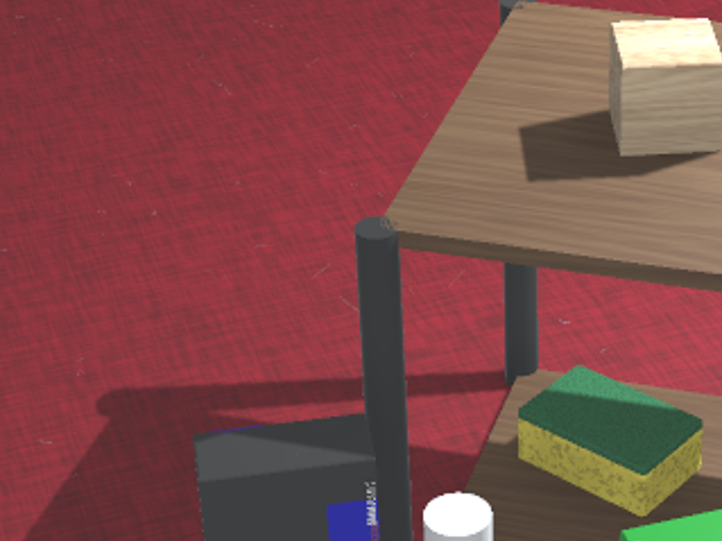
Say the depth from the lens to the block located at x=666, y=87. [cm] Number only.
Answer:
108
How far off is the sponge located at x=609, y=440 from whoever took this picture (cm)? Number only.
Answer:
128
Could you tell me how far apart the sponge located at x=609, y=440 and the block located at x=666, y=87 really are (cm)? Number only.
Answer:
27
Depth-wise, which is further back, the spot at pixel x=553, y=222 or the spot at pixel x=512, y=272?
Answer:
spot at pixel x=512, y=272
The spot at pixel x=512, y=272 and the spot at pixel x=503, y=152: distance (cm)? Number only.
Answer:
25
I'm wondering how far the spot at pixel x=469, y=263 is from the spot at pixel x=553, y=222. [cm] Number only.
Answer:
49
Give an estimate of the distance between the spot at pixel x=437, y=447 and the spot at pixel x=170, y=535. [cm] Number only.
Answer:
18
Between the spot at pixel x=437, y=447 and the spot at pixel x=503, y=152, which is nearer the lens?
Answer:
spot at pixel x=503, y=152
